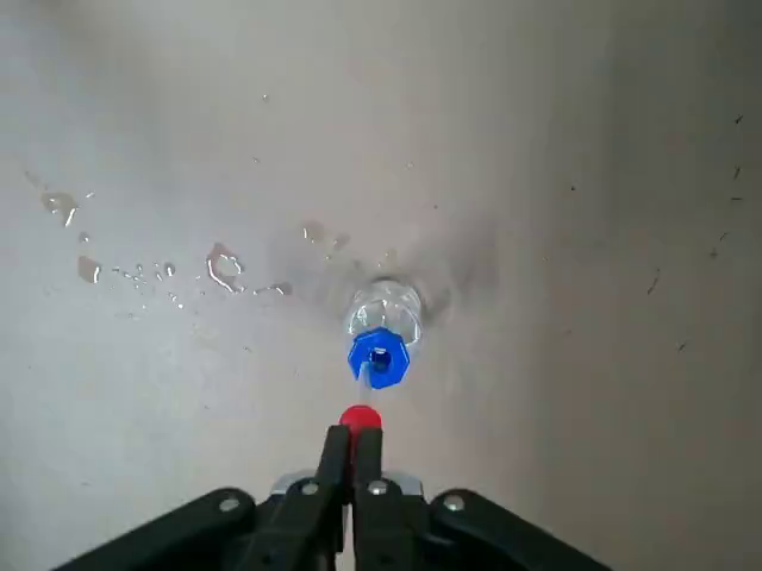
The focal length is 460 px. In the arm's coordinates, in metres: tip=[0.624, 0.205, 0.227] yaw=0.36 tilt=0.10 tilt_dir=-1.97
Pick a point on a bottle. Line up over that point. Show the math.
Bottle: pixel (383, 320)
Going straight down, the gripper lands at: (382, 344)
Error right in the picture ≈ 0.000 m
Error up in the picture ≈ 0.008 m
Picture right, in the arm's axes = (cos(yaw), sin(yaw)) = (cos(0.36), sin(0.36)) = (0.936, 0.352)
Picture up, in the arm's axes = (-sin(yaw), cos(yaw)) = (-0.352, 0.936)
Move = error right × picture right + error up × picture up = 0.000 × (0.936, 0.352) + 0.008 × (-0.352, 0.936) = (-0.003, 0.007) m
New position = tip + move = (0.624, 0.205) + (-0.003, 0.007) = (0.621, 0.212) m
Distance to move = √((-0.003)² + 0.007²) = 0.008 m
Already lined up (within 0.02 m)? 0.008 < 0.02, so yes
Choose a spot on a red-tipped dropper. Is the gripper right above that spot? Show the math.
Red-tipped dropper: pixel (360, 416)
Going straight down, the gripper lands at: (382, 344)
Error right in the picture ≈ 0.000 m
Error up in the picture ≈ 0.009 m, ignoring height (the point only appears below the landing spot because of the viewpoint)
Picture right, in the arm's axes = (cos(yaw), sin(yaw)) = (cos(0.36), sin(0.36)) = (0.936, 0.352)
Picture up, in the arm's axes = (-sin(yaw), cos(yaw)) = (-0.352, 0.936)
Move = error right × picture right + error up × picture up = 0.000 × (0.936, 0.352) + 0.009 × (-0.352, 0.936) = (-0.003, 0.008) m
New position = tip + move = (0.624, 0.205) + (-0.003, 0.008) = (0.621, 0.213) m
Distance to move = √((-0.003)² + 0.008²) = 0.009 m
Lined up (within 0.02 m)? 0.009 < 0.02, so yes
